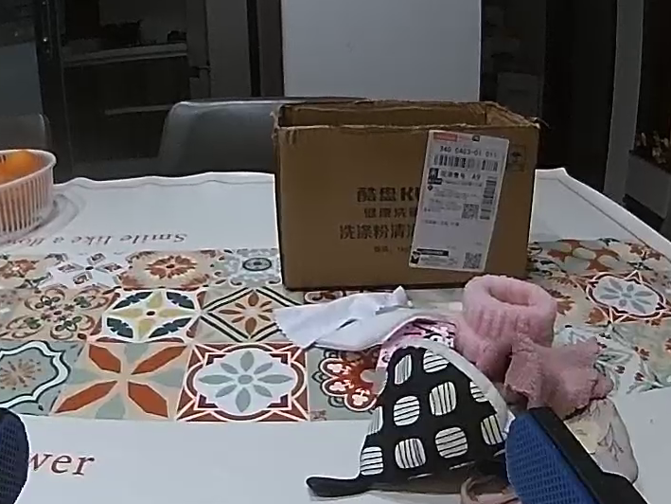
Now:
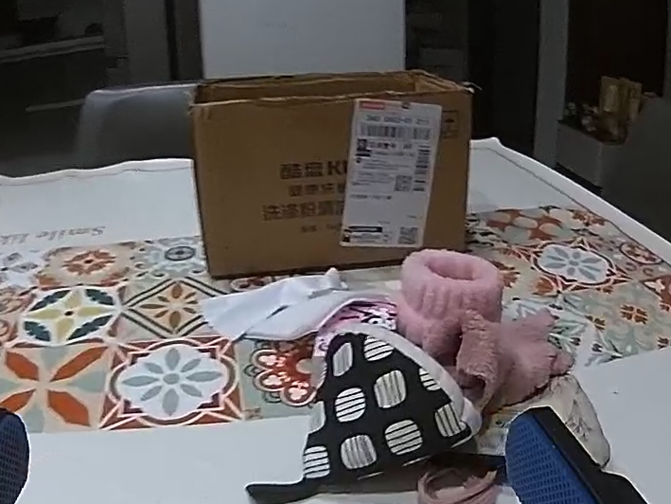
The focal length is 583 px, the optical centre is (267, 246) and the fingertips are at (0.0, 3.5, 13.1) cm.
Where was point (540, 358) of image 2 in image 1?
[583, 382]
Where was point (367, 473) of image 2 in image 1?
[417, 473]
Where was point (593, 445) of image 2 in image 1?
[623, 466]
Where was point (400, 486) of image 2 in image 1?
[446, 488]
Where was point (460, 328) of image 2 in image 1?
[511, 349]
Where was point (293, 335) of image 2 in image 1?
[360, 347]
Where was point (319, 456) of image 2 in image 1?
[374, 455]
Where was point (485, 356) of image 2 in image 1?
[530, 376]
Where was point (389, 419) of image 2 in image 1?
[440, 426]
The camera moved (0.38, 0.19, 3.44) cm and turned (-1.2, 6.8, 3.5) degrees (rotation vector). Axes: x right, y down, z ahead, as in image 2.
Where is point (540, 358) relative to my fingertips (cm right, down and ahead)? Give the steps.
Match in image 1: (583, 382)
Lens distortion: too large to triangulate
Depth ≈ 30.1 cm
Right of the camera ≈ 15.6 cm
Down from the camera ≈ 6.4 cm
From the fingertips = (right, down, depth) − fingertips = (15.6, 6.4, 30.1) − (0.0, 3.5, 13.1) = (15.6, 2.9, 17.0) cm
Between the fingers? no
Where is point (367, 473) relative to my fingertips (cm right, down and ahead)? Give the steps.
Match in image 1: (417, 473)
Lens distortion: too large to triangulate
Depth ≈ 26.6 cm
Right of the camera ≈ 4.9 cm
Down from the camera ≈ 11.0 cm
From the fingertips = (right, down, depth) − fingertips = (4.9, 11.0, 26.6) − (0.0, 3.5, 13.1) = (4.9, 7.5, 13.5) cm
Between the fingers? no
